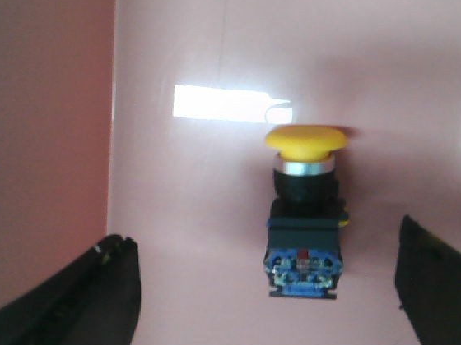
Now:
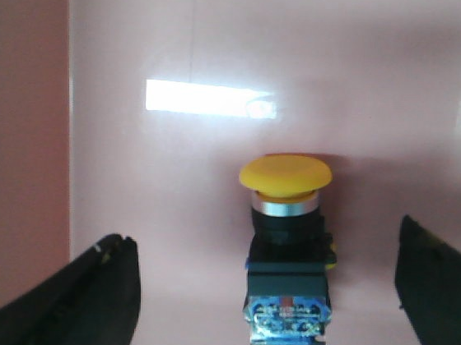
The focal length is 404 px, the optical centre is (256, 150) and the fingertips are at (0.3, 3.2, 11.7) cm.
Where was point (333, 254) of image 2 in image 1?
[346, 213]
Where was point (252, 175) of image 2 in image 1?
[274, 139]
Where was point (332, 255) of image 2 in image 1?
[345, 213]
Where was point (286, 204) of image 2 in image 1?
[305, 164]
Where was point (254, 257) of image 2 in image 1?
[275, 214]
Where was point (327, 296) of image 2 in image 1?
[339, 251]
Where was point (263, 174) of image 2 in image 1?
[284, 137]
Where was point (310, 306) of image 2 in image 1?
[324, 259]
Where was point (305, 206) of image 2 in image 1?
[321, 167]
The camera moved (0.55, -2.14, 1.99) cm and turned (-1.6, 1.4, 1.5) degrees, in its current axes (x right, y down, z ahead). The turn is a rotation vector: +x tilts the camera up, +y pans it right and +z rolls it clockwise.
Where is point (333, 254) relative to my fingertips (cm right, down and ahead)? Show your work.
Same point in image 1: (346, 213)
Lens distortion: small
Without the rotation = (346, 213) rotated by (1.6, -1.4, -1.5) degrees = (337, 199)
Parallax in y = 199 - 254 = -55 px
Pixels from centre = 199 - 150 = 49 px
Depth = (focal length * move down - pixels from centre * move ahead) / parallax = (404 * (-2.14) - 49 * 1.99) / (-55) = (-864.56 - 97.51) / (-55) = -962.07 / (-55) = 17.5 cm
Right of the camera = (x - centre x) * depth / focal length = (333 - 256) * 17.5 / 404 = 3.3 cm
Down from the camera = (y - centre y) * depth / focal length = (254 - 150) * 17.5 / 404 = 4.5 cm
Offset = (right, down, depth) - fingertips = (3.3, 4.5, 17.5) - (0.3, 3.2, 11.7) = (3.0, 1.3, 5.8) cm
Between the fingers? no
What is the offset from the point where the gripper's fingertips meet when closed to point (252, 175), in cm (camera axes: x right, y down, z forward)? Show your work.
Same point in image 1: (274, 139)
Lens distortion: small
Without the rotation = (274, 139) rotated by (1.6, -1.4, -1.5) degrees = (264, 127)
Parallax in y = 127 - 175 = -48 px
Pixels from centre = 127 - 150 = -23 px
Depth = (focal length * move down - pixels from centre * move ahead) / parallax = (404 * (-2.14) - (-23) * 1.99) / (-48) = (-864.56 - (-45.77)) / (-48) = -818.79 / (-48) = 17.1 cm
Right of the camera = (x - centre x) * depth / focal length = (252 - 256) * 17.1 / 404 = -0.2 cm
Down from the camera = (y - centre y) * depth / focal length = (175 - 150) * 17.1 / 404 = 1.1 cm
Offset = (right, down, depth) - fingertips = (-0.2, 1.1, 17.1) - (0.3, 3.2, 11.7) = (-0.5, -2.1, 5.4) cm
Between the fingers? no
